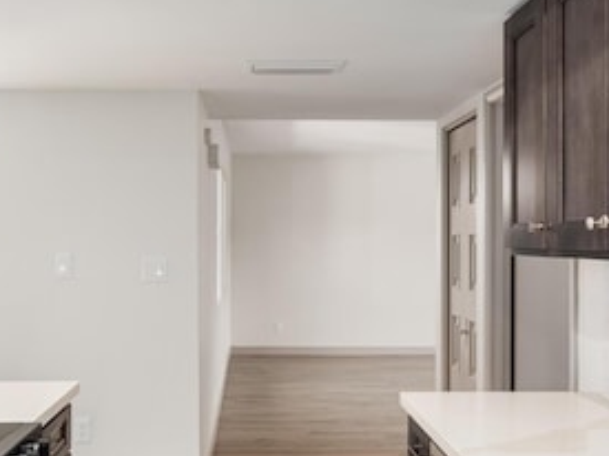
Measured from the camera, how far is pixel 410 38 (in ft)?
8.62

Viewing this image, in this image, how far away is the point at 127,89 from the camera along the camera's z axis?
343 cm

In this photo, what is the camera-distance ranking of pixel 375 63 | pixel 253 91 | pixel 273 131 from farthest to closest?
pixel 273 131 → pixel 253 91 → pixel 375 63

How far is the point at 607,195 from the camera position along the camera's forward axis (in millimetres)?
1678

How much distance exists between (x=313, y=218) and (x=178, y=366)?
5.11 metres

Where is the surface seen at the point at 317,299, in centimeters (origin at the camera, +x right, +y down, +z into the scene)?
(14, 86, 844)

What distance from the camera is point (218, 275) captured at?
230 inches

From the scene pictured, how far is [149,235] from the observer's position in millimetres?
3475

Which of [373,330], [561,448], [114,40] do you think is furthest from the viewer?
[373,330]

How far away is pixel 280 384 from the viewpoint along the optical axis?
681cm

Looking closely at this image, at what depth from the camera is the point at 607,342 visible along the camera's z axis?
2.32m

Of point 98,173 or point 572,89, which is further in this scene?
point 98,173

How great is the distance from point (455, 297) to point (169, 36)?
2586 millimetres

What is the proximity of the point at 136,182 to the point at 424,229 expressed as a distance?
5.64 meters

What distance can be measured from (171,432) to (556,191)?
2.28 metres

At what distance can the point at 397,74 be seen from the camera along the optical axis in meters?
3.23

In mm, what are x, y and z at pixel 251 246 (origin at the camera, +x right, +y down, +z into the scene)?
(-645, 228, 8386)

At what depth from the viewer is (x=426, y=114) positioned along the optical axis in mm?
4409

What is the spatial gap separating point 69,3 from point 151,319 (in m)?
1.76

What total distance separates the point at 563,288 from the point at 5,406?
2154 mm

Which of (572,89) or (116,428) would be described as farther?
(116,428)

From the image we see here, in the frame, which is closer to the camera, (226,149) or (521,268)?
(521,268)

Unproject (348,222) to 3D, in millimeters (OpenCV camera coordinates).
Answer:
(507, -60, 8521)
